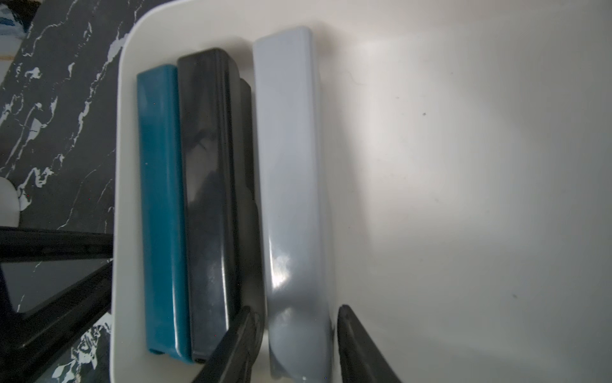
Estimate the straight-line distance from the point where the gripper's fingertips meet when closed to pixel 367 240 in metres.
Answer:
0.047

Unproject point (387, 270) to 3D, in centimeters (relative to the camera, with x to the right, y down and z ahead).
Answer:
(4.4, 3.6, 10.8)

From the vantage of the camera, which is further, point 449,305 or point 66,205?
point 66,205

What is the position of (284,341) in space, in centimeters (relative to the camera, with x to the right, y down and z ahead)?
(-0.6, 5.7, 8.8)

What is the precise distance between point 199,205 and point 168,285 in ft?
0.129

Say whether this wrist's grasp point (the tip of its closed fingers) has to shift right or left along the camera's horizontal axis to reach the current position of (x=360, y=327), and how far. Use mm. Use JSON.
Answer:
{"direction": "right", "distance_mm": 22}

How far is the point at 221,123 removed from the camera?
3.90 inches

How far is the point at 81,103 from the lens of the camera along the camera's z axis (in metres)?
0.176

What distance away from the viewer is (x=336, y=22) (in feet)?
0.346

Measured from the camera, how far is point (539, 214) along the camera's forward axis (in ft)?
0.304

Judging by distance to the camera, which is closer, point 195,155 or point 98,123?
point 195,155

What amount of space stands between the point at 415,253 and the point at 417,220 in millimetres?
15

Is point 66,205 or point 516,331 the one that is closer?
point 516,331

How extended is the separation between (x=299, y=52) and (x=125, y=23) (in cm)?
17.2

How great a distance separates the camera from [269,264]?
0.296 feet

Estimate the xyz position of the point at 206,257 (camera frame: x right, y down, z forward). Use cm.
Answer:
(-4.3, 2.7, 9.9)

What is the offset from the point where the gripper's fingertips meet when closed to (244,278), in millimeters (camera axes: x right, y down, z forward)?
(-27, -13, 6)

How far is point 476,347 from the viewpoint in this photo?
0.097 meters

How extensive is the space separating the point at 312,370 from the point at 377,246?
0.058 meters

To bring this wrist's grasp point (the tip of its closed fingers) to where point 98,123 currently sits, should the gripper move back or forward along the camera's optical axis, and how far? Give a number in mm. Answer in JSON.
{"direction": "forward", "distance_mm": 75}

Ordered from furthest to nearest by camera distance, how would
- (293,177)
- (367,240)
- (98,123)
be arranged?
(98,123) > (367,240) > (293,177)

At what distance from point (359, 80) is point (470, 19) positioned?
2.18 inches

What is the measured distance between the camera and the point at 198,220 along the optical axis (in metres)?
0.100

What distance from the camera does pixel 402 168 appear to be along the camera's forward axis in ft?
0.353

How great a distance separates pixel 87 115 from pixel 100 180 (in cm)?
5.3

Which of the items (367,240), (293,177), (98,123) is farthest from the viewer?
(98,123)

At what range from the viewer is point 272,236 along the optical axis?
9.0cm
